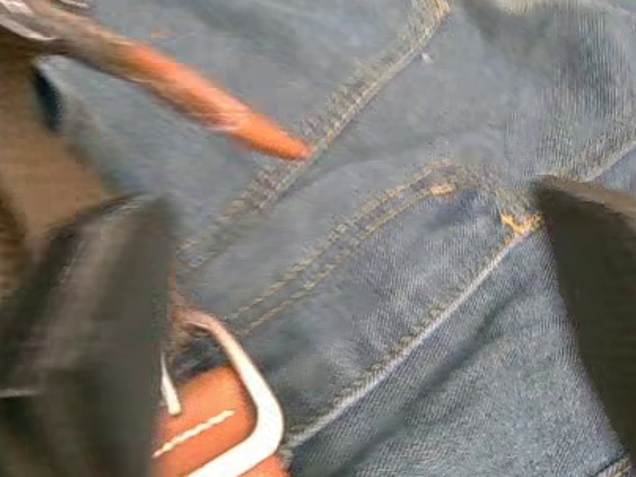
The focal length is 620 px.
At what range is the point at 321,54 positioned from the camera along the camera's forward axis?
0.261 meters

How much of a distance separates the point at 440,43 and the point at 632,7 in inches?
4.22

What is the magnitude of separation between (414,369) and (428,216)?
0.061 m

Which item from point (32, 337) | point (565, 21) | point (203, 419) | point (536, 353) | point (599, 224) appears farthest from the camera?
point (565, 21)

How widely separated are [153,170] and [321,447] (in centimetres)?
10.7

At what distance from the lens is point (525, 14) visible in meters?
0.294

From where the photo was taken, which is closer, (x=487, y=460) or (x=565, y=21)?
(x=487, y=460)

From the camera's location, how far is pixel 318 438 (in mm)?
176

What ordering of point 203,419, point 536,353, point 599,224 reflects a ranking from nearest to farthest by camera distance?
point 599,224
point 203,419
point 536,353

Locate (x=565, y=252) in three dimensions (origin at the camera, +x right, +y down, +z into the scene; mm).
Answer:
(37, 2, 94)

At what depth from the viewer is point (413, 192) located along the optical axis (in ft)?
0.761

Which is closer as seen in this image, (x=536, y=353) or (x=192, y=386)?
(x=192, y=386)

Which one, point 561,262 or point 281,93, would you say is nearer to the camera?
point 561,262

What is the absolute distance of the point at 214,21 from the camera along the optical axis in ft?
0.846

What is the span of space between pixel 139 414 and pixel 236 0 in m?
0.228

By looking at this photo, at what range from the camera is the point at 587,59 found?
284 mm

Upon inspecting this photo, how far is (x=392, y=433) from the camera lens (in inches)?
7.04

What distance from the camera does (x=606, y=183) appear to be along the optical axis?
257 millimetres

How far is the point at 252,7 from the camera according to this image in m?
0.266

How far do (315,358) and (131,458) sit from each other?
0.381 ft

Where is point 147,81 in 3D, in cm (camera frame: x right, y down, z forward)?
(-3.4, -3.1, 12.0)

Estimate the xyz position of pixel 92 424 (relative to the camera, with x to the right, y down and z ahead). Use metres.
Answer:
(-0.023, 0.019, 0.063)
